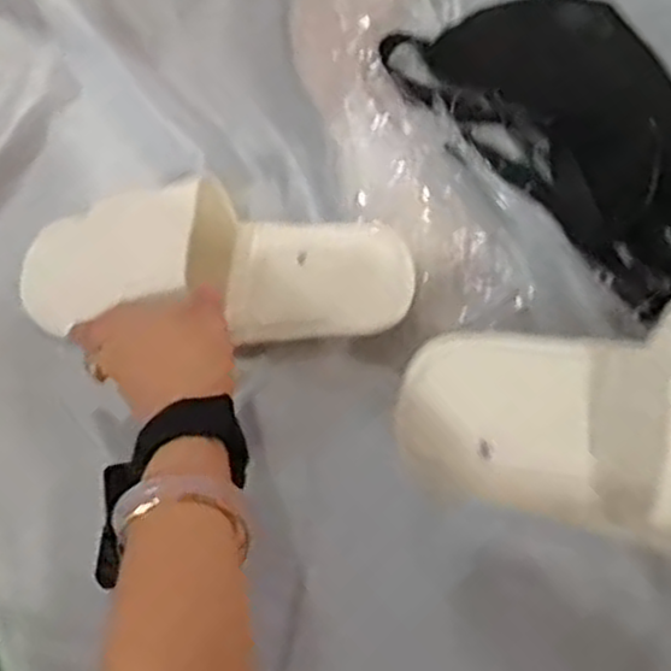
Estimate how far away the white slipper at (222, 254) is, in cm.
62.0
